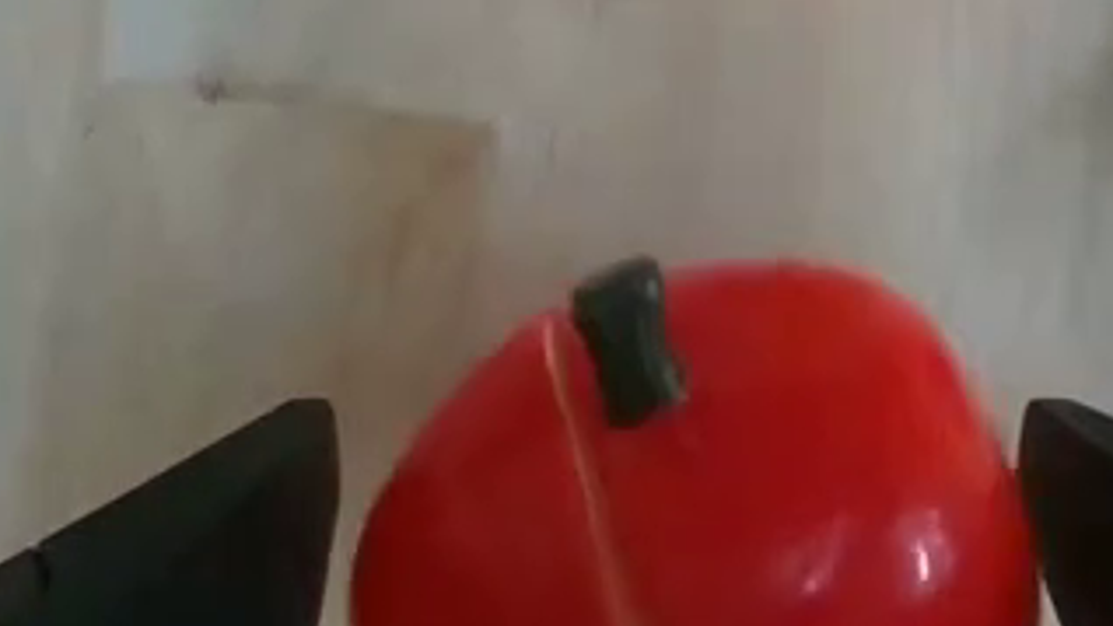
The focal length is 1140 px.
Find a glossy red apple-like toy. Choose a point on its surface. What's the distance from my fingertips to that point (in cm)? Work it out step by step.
Where the fingertips would meet: pixel (715, 447), depth ≈ 10.9 cm
Glossy red apple-like toy: pixel (698, 575), depth ≈ 8.5 cm
Ahead = object depth − fingertip depth = 8.5 − 10.9 = -2.4 cm
Right of the fingertips ≈ -0.4 cm
Down from the fingertips ≈ 0.6 cm
Total distance = √(ahead² + right² + down²) = √((-2.4)² + (-0.4)² + 0.6²) = 2.5 cm
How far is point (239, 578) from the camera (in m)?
0.08
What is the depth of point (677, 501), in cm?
8.7
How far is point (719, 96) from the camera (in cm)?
13.0
